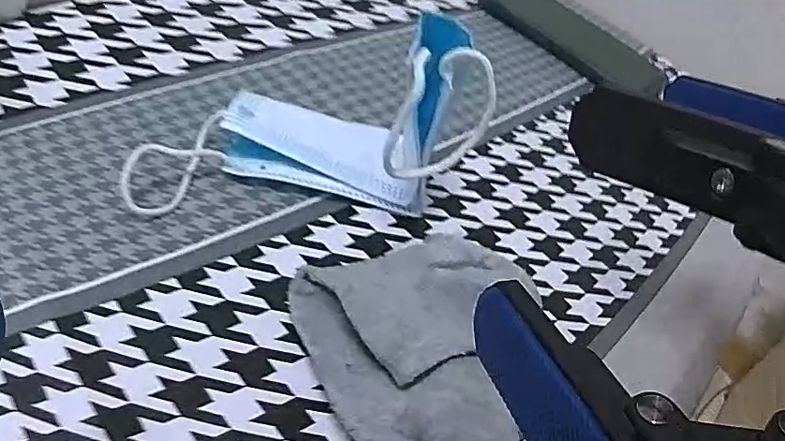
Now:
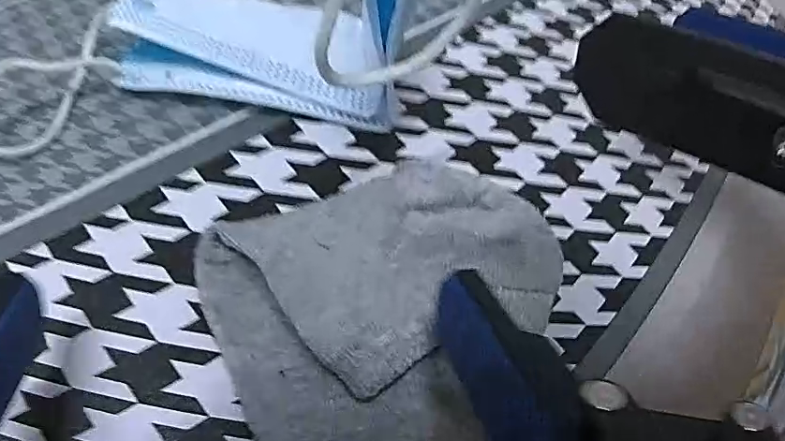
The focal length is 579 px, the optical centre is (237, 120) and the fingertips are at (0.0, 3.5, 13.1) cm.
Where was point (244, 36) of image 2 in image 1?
[319, 142]
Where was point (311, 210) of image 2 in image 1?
[367, 263]
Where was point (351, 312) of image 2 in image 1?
[396, 326]
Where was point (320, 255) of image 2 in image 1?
[376, 290]
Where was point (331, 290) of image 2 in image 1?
[383, 312]
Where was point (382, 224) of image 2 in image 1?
[417, 274]
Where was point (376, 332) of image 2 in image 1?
[412, 340]
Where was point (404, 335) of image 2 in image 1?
[431, 343]
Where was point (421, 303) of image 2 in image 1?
[444, 324]
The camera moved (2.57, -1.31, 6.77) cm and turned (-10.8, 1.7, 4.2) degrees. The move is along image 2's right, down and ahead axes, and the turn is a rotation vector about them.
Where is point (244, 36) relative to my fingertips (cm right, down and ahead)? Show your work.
Match in image 1: (319, 142)
Lens distortion: small
Corrected for the turn = (319, 142) rotated by (10.8, -1.7, -4.2) degrees = (300, 27)
Parallax in x = 300 − 244 = 56 px
Pixels from centre = 300 − 237 = 63 px
Depth = (focal length × move right − pixels from centre × move ahead) ÷ parallax = (579 × 2.57 − 63 × 6.77) ÷ 56 = (1488.03 − 426.51) ÷ 56 = 1061.52 ÷ 56 = 19.0 cm
Right of the camera = (x − centre x) × depth ÷ focal length = (244 − 237) × 19.0 ÷ 579 = 0.2 cm
Down from the camera = (y − centre y) × depth ÷ focal length = (36 − 120) × 19.0 ÷ 579 = -2.8 cm
From the fingertips = (right, down, depth) − fingertips = (0.2, -2.8, 19.0) − (0.0, 3.5, 13.1) = (0.2, -6.3, 5.9) cm
Between the fingers? no
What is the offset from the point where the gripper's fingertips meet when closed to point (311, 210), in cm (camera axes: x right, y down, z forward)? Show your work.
Match in image 1: (367, 263)
Lens distortion: too large to triangulate
Depth by eye ≈ 15.0 cm
Right of the camera = (x − centre x) × depth ÷ focal length = (311 − 237) × 15.0 ÷ 579 = 1.9 cm
Down from the camera = (y − centre y) × depth ÷ focal length = (210 − 120) × 15.0 ÷ 579 = 2.3 cm
From the fingertips = (right, down, depth) − fingertips = (1.9, 2.3, 15.0) − (0.0, 3.5, 13.1) = (1.9, -1.2, 1.9) cm
Between the fingers? no
